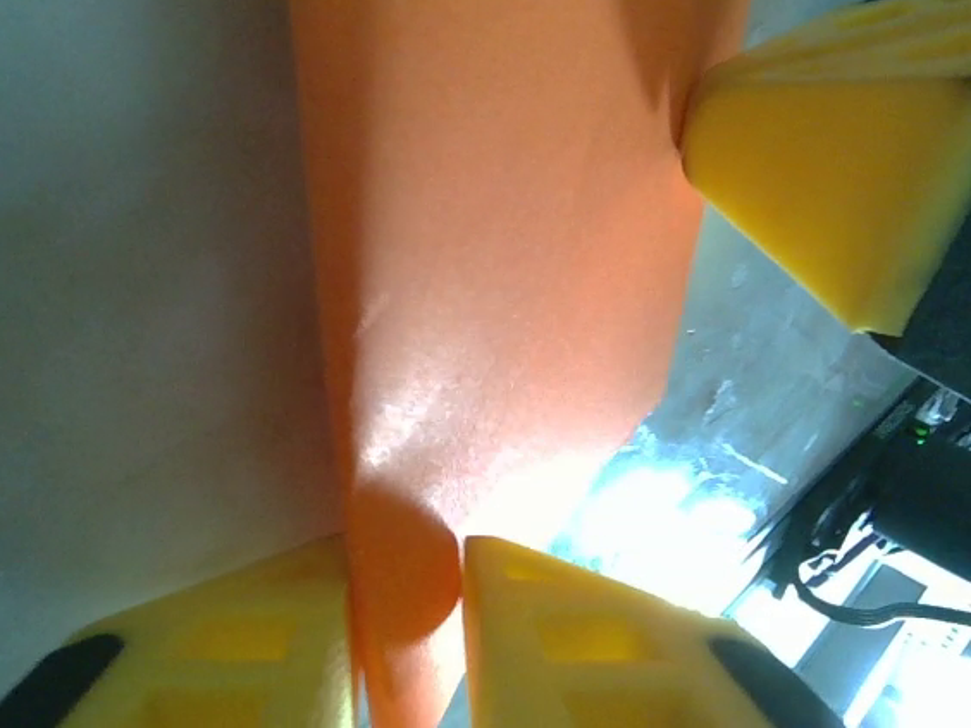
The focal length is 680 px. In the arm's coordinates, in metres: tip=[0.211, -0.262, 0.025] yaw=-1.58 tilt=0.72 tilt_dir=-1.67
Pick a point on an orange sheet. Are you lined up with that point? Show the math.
Orange sheet: at (501, 55)
Where the gripper would land, going straight down: (404, 558)
Error right in the picture ≈ 0.021 m
Error up in the picture ≈ 0.064 m
Picture right, in the arm's axes = (cos(yaw), sin(yaw)) = (cos(-1.58), sin(-1.58)) = (-0.009, -1.000)
Picture up, in the arm's axes = (-sin(yaw), cos(yaw)) = (1.000, -0.009)
Move = error right · picture right + error up · picture up = 0.021 · (-0.009, -1.000) + 0.064 · (1.000, -0.009) = (0.064, -0.022) m
New position = tip + move = (0.211, -0.262) + (0.064, -0.022) = (0.275, -0.284) m
Length of the move = √(0.064² + (-0.022)²) = 0.068 m
Lined up (within 0.02 m)? 0.068 ≥ 0.02, so no
